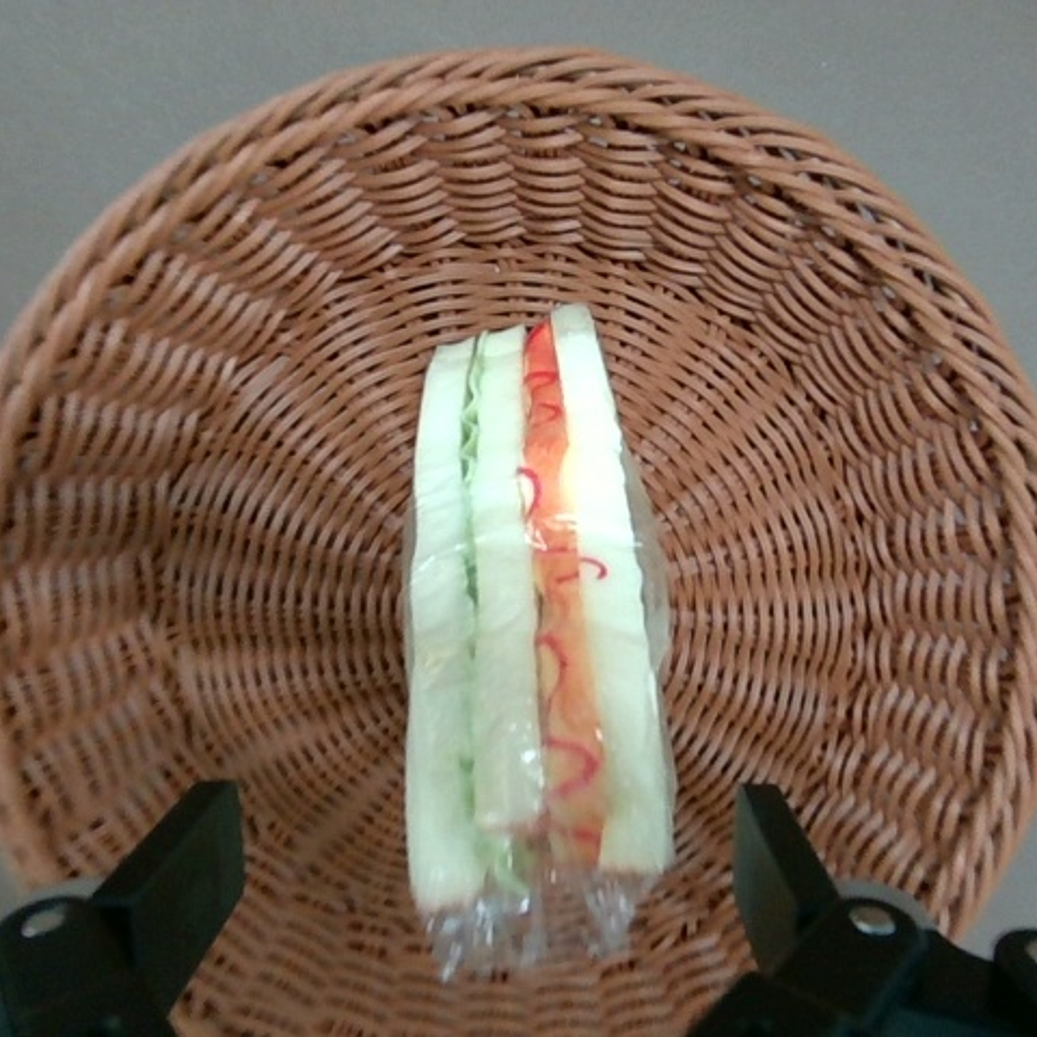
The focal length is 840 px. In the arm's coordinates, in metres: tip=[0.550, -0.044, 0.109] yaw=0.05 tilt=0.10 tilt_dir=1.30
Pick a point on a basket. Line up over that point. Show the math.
Basket: pixel (184, 497)
Spot straight below the gripper: (494, 798)
Error right in the image ≈ -0.097 m
Error up in the image ≈ 0.056 m
Image right, in the arm's axes = (cos(yaw), sin(yaw)) = (cos(0.05), sin(0.05)) = (0.999, 0.050)
Image up, in the arm's axes = (-sin(yaw), cos(yaw)) = (-0.050, 0.999)
Move = error right × image right + error up × image up = -0.097 × (0.999, 0.050) + 0.056 × (-0.050, 0.999) = (-0.100, 0.051) m
Goal = tip + move = (0.550, -0.044) + (-0.100, 0.051) = (0.450, 0.007) m
Distance to move = √((-0.100)² + 0.051²) = 0.112 m
Lined up before moving (within 0.02 m)? 0.112 ≥ 0.02, so no
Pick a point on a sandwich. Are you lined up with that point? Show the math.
Sandwich: pixel (534, 627)
Spot straight below the gripper: (494, 798)
Error right in the image ≈ 0.009 m
Error up in the image ≈ 0.035 m
Image right, in the arm's axes = (cos(yaw), sin(yaw)) = (cos(0.05), sin(0.05)) = (0.999, 0.050)
Image up, in the arm's axes = (-sin(yaw), cos(yaw)) = (-0.050, 0.999)
Move = error right × image right + error up × image up = 0.009 × (0.999, 0.050) + 0.035 × (-0.050, 0.999) = (0.007, 0.035) m
Goal = tip + move = (0.550, -0.044) + (0.007, 0.035) = (0.557, -0.009) m
Distance to move = √(0.007² + 0.035²) = 0.036 m
Lined up (within 0.02 m)? 0.036 ≥ 0.02, so no
